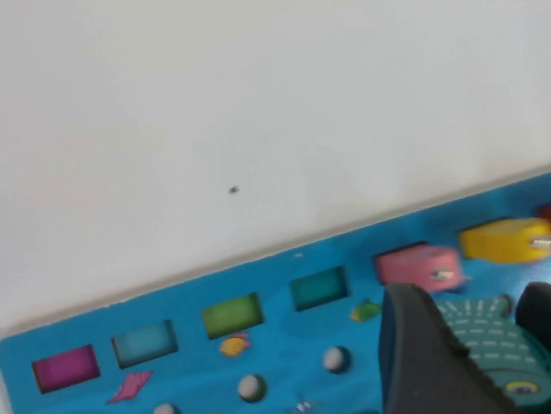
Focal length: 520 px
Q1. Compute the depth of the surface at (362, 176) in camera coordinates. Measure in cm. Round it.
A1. Close to 25 centimeters.

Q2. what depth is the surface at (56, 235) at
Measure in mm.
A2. Maybe 234 millimeters.

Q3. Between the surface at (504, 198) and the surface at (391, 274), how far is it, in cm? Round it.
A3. About 7 centimeters.

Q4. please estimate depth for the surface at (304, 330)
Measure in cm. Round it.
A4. 24 centimeters.

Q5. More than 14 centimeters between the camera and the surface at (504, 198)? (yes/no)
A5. yes

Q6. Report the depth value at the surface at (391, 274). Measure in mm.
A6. Its depth is about 228 millimeters.

